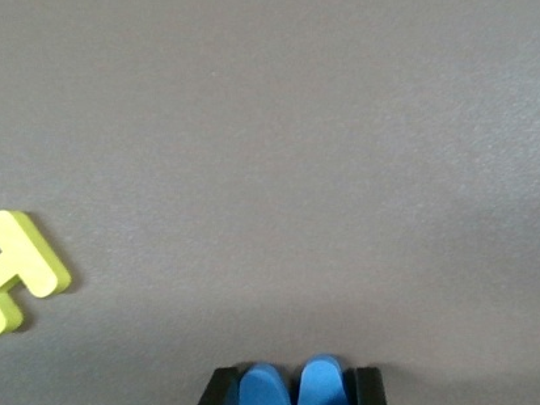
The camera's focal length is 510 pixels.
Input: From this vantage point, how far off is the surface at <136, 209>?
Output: Around 17.3 cm.
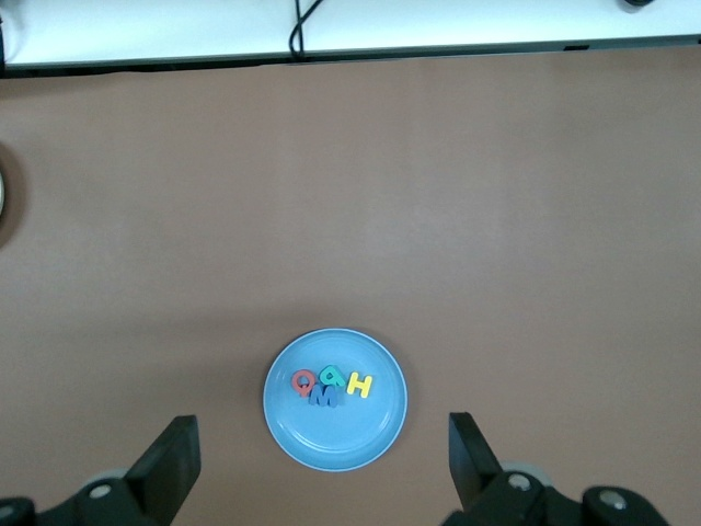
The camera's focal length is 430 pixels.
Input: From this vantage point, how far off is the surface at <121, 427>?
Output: Around 60.2 cm.
